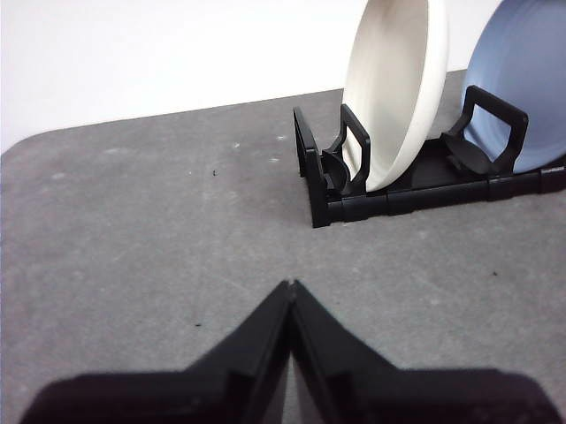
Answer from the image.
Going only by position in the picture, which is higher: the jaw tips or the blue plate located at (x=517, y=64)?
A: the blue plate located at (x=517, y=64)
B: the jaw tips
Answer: A
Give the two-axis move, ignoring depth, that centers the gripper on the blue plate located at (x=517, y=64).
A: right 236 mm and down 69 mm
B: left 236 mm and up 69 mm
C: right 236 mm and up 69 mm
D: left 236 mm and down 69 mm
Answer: C
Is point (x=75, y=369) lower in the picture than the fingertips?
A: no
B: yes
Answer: B
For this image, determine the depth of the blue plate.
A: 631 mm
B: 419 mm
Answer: B
